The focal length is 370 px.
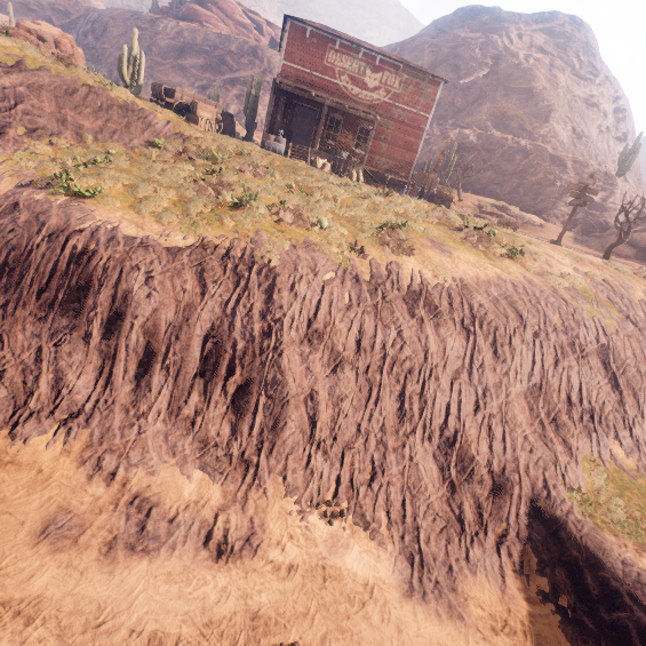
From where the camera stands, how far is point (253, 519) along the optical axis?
8154 mm

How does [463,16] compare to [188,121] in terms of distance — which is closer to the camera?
[188,121]

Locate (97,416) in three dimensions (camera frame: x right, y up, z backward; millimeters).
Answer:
(-5411, -2246, -8893)

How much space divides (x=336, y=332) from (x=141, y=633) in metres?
6.97

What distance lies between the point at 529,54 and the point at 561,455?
5981cm

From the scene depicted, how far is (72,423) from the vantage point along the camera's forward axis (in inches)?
344

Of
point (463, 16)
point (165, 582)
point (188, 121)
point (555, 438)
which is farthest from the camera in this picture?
point (463, 16)

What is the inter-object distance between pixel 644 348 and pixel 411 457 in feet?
31.0

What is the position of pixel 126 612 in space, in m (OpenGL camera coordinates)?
(-3.24, -4.76, -6.14)

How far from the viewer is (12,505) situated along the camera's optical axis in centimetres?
717

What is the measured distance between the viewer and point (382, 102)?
74.9 feet

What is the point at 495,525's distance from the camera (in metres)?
9.18

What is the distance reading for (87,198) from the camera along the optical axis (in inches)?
425

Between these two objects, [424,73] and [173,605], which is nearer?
[173,605]

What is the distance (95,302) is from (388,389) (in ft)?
25.4

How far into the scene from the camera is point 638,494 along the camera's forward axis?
9607mm

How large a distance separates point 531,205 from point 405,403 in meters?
32.3

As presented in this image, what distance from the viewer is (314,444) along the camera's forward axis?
9299 millimetres

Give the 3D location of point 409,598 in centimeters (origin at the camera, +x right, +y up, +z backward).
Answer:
(180, -568, -762)

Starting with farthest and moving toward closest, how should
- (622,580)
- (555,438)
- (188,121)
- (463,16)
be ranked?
(463,16)
(188,121)
(555,438)
(622,580)

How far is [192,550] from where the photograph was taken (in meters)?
7.33

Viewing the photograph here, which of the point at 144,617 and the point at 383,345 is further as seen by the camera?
the point at 383,345

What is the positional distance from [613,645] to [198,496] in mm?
8990
